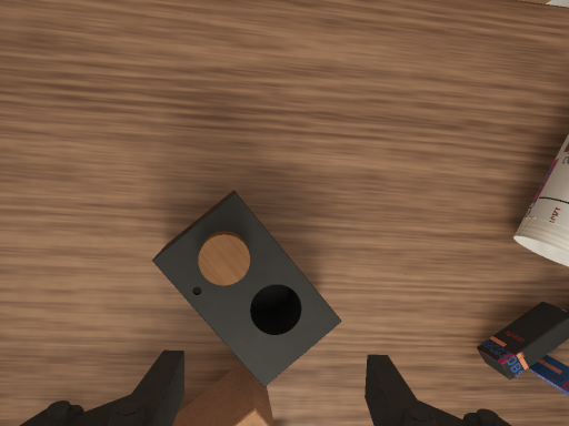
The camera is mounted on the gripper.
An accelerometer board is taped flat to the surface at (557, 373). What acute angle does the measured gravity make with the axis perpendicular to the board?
around 90 degrees
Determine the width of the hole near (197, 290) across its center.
around 0.5 centimeters
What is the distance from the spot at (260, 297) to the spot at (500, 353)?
around 17.9 centimeters
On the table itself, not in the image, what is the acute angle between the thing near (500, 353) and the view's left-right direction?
around 32 degrees
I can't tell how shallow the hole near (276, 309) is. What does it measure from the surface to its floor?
around 5.0 centimeters
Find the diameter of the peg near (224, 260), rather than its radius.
around 2.7 centimeters
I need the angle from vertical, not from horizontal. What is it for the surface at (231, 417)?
around 0 degrees
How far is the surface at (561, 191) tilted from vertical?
around 24 degrees
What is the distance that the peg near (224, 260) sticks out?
around 1.7 centimeters
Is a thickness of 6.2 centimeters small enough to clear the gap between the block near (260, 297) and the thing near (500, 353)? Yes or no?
yes
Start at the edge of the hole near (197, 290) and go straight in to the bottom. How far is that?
around 0.4 centimeters
